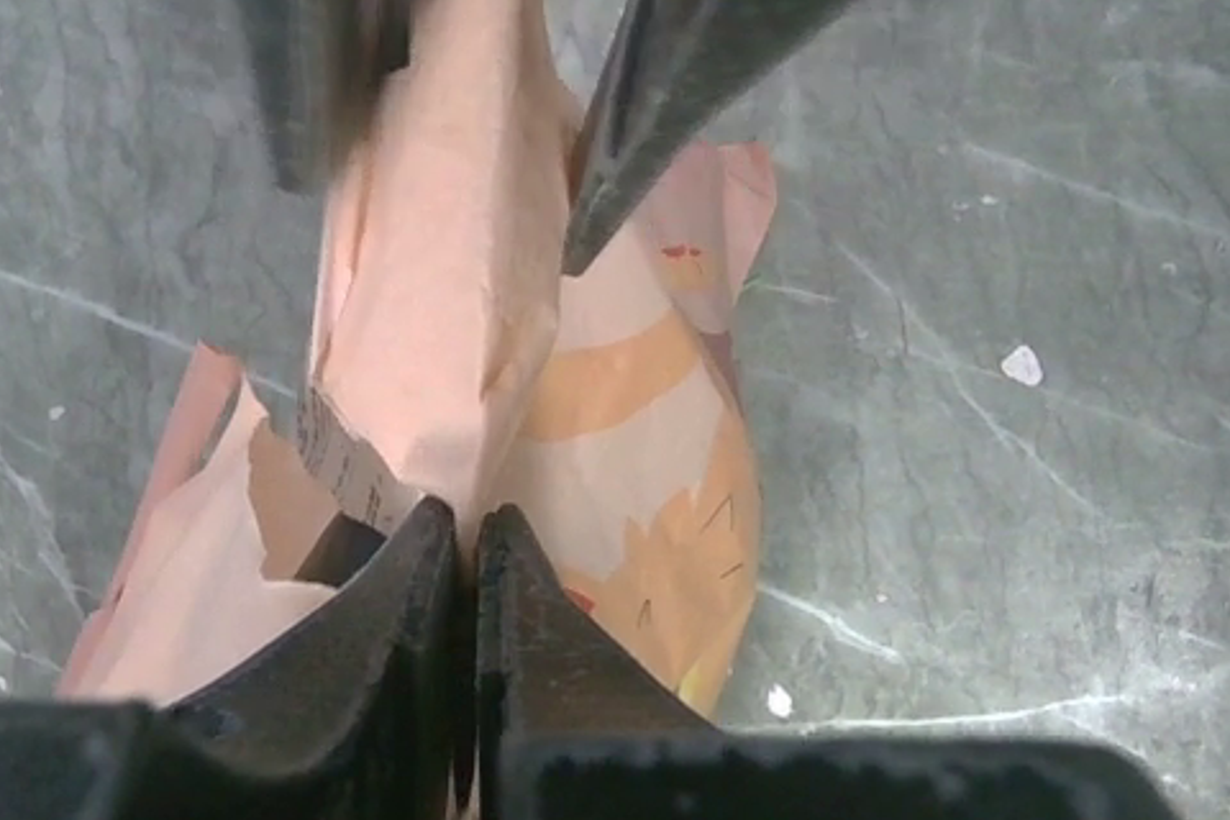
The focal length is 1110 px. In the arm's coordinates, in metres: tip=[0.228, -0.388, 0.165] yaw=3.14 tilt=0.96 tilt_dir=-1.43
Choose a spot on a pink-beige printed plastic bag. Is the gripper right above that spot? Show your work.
Pink-beige printed plastic bag: at (511, 385)
Spot straight below the gripper: (617, 490)
Offset right in the picture ≈ 0.007 m (measured parallel to the ground, though from here the point appears left of the landing spot)
Offset up in the picture ≈ 0.018 m
Picture right, in the arm's axes = (cos(yaw), sin(yaw)) = (cos(3.14), sin(3.14)) = (-1.000, 0.002)
Picture up, in the arm's axes = (-sin(yaw), cos(yaw)) = (-0.002, -1.000)
Move = offset right × picture right + offset up × picture up = 0.007 × (-1.000, 0.002) + 0.018 × (-0.002, -1.000) = (-0.007, -0.018) m
New position = tip + move = (0.228, -0.388) + (-0.007, -0.018) = (0.221, -0.406) m
Length of the move = √((-0.007)² + (-0.018)²) = 0.019 m
Lined up (within 0.02 m)? 0.019 < 0.02, so yes
